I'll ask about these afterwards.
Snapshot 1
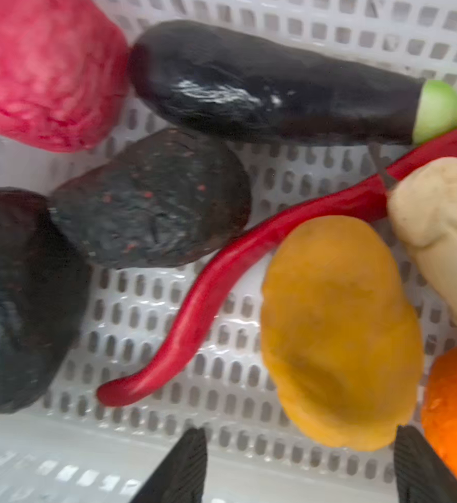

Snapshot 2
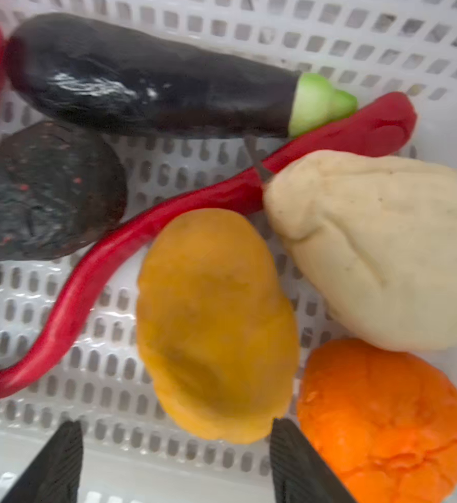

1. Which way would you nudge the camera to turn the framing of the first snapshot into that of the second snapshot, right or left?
Right
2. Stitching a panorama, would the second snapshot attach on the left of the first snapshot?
No
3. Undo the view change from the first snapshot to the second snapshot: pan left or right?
Left
